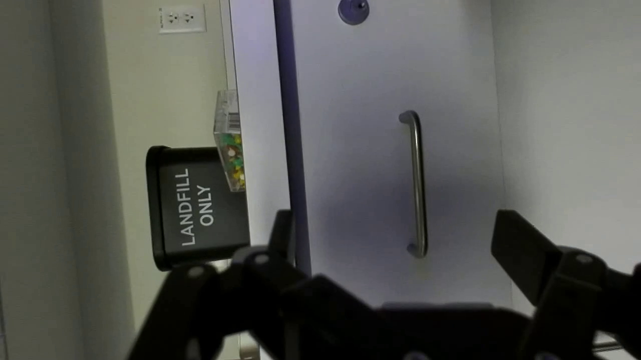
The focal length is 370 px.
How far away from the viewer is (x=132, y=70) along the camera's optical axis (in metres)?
0.891

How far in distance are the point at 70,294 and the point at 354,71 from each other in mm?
892

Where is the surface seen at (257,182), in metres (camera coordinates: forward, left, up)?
(0.318, 0.057, -0.001)

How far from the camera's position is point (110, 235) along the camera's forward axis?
893 mm

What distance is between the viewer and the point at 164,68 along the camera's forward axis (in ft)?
2.948

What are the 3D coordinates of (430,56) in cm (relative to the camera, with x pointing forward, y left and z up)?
(28.8, -8.4, 9.8)

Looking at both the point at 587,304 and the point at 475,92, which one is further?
the point at 475,92

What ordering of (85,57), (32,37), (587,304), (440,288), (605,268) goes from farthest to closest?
(85,57) > (32,37) > (440,288) > (605,268) > (587,304)

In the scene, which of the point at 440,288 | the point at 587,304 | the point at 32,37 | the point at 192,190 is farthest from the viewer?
the point at 32,37

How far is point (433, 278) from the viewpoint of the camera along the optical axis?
28.0 centimetres

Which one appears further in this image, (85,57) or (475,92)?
(85,57)

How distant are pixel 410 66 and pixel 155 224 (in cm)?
40.9

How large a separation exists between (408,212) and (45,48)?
94.4 cm

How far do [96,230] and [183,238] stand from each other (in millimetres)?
510

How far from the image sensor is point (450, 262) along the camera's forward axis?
0.282m

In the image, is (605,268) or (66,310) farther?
(66,310)

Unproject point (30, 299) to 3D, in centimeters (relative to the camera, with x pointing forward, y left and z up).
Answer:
(69.3, 55.2, -22.2)

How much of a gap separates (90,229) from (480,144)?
0.921 meters

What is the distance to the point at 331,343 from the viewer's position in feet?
0.266

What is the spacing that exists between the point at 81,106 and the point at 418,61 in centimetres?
88.6

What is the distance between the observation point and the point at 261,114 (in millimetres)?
320

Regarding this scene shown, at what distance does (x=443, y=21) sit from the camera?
291 mm

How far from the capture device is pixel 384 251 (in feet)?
0.910
